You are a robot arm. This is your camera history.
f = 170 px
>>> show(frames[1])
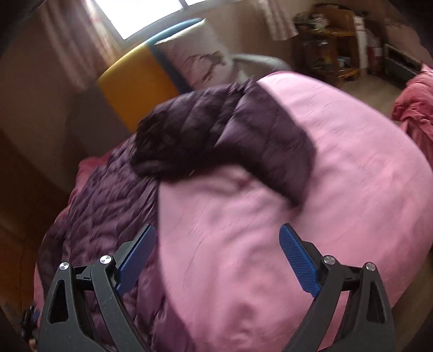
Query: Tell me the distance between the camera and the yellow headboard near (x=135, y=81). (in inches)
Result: Roughly 29.9 in
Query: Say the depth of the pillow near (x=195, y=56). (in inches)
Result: Roughly 26.9 in
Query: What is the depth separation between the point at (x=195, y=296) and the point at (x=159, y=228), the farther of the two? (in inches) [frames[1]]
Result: Roughly 3.4 in
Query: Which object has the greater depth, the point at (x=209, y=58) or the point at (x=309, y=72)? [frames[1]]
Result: The point at (x=309, y=72)
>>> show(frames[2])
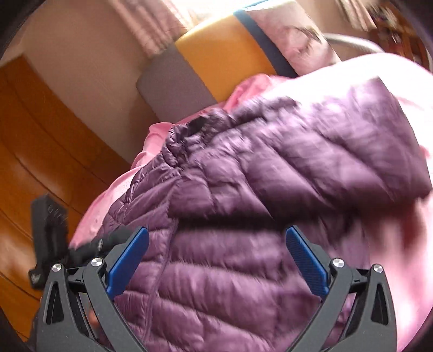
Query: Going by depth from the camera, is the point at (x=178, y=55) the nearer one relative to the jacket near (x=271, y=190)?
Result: No
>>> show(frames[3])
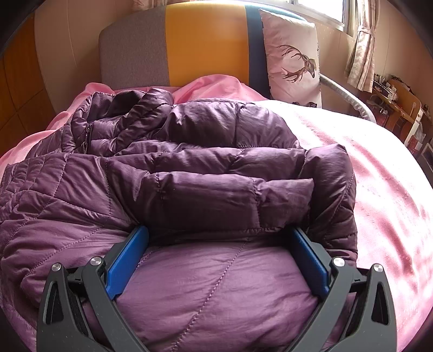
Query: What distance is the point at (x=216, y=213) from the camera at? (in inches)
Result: Roughly 3.2 in
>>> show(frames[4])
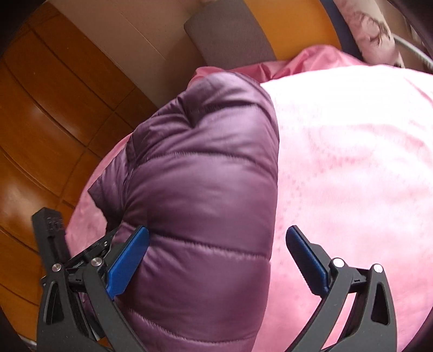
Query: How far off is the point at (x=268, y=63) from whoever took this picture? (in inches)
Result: Roughly 25.9 in
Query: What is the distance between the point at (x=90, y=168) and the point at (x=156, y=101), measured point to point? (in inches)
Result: Roughly 35.8 in
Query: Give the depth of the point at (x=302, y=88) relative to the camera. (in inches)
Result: Roughly 9.5 in
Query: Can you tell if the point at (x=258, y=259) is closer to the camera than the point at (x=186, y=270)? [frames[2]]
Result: Yes
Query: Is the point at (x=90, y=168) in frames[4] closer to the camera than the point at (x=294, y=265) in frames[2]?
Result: No
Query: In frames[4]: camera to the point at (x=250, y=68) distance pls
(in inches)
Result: Roughly 27.6 in
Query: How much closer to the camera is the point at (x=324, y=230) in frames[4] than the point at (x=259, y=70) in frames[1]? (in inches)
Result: 21.8 in
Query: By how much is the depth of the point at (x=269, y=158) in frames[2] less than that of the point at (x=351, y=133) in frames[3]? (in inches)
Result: 1.8 in
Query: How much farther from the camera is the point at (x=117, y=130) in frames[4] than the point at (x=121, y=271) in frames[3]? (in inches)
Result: 43.0 in
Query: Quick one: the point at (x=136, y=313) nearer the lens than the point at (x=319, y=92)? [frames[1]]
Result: Yes
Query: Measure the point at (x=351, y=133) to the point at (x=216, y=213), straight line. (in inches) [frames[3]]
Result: Roughly 10.3 in
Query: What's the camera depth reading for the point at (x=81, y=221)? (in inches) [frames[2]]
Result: Roughly 27.5 in
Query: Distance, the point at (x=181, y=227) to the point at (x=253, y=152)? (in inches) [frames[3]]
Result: Roughly 2.4 in
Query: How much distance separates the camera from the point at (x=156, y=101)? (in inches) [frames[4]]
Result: Roughly 56.6 in
